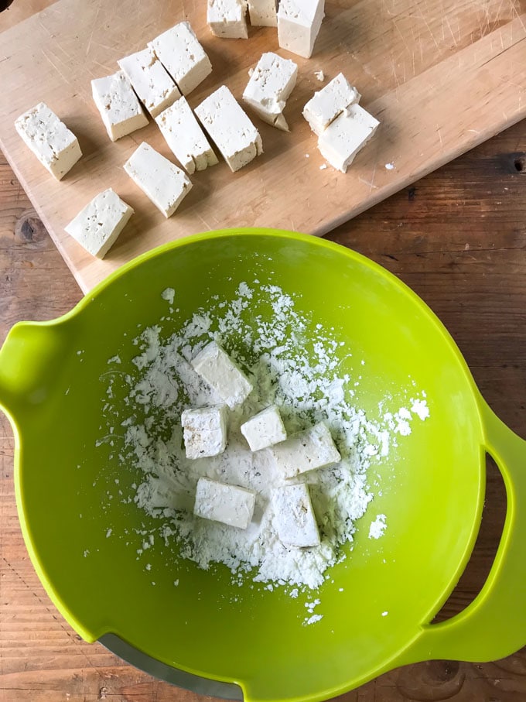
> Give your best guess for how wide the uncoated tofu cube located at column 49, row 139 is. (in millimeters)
20
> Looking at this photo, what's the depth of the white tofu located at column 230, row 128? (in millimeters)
409
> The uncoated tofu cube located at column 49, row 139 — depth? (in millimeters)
409
